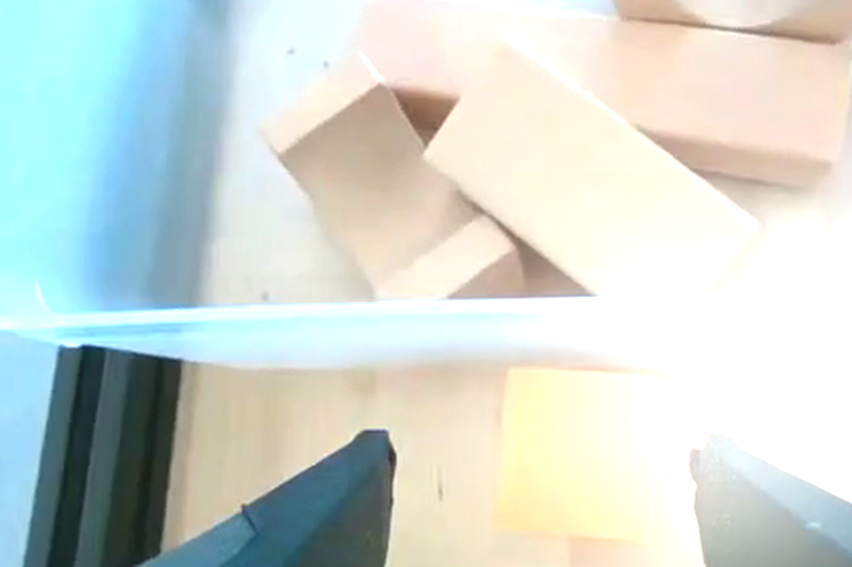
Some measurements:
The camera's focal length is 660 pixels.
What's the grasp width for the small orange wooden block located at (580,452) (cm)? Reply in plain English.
Best guess: 3 cm.
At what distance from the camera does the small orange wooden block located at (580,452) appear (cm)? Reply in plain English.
Looks like 12 cm.
